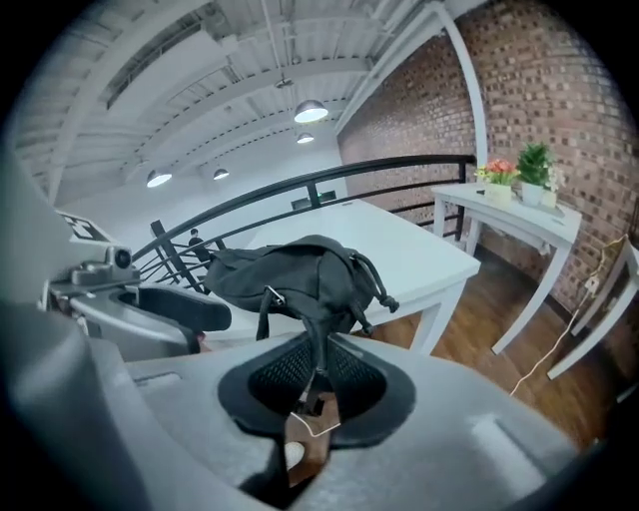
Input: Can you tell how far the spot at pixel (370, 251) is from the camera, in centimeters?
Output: 34.3
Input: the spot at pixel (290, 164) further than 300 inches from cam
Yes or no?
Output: No
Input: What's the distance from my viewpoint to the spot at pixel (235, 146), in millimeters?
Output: 4379
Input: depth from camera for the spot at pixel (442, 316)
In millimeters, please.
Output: 277
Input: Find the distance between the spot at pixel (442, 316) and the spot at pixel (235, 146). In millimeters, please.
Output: 6838
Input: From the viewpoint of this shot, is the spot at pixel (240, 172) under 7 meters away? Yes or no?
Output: Yes
